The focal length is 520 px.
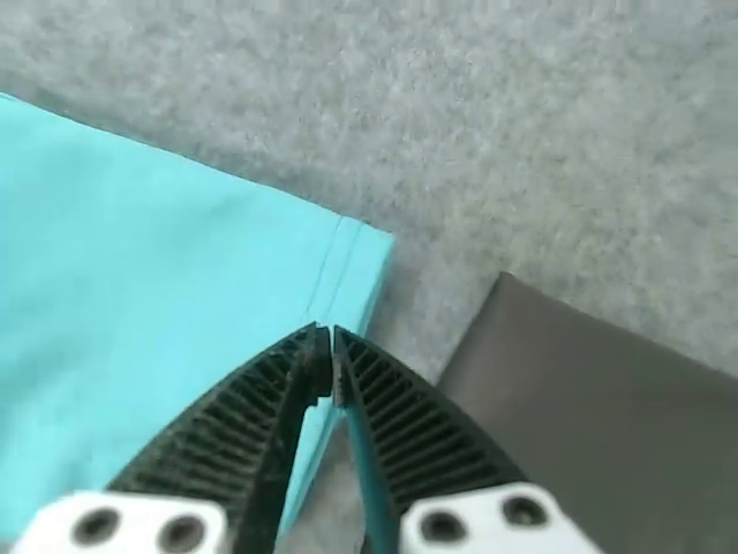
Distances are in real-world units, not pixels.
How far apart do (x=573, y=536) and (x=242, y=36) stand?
0.172 metres

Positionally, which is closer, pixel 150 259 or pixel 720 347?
pixel 150 259

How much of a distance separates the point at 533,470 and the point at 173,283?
153 millimetres

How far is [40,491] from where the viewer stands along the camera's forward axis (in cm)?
18.7

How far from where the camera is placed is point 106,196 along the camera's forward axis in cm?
18.0

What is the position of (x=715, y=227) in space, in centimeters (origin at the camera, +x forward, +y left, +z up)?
(21.1, -14.2, 1.7)

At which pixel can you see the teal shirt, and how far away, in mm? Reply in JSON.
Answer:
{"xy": [140, 300], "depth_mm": 187}

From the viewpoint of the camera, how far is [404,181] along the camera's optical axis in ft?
0.636

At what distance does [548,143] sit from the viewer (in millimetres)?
198

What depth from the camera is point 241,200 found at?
18.2 cm

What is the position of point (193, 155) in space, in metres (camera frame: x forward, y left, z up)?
(0.184, 0.059, 0.040)

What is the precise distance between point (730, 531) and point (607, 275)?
12.0cm

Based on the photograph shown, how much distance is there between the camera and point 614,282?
8.30 inches

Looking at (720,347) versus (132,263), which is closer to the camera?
(132,263)

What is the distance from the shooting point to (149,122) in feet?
0.593

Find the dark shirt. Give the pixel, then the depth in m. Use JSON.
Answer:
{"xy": [577, 404], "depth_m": 0.200}

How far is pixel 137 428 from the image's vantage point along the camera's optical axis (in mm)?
190

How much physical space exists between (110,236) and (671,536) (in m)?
0.248
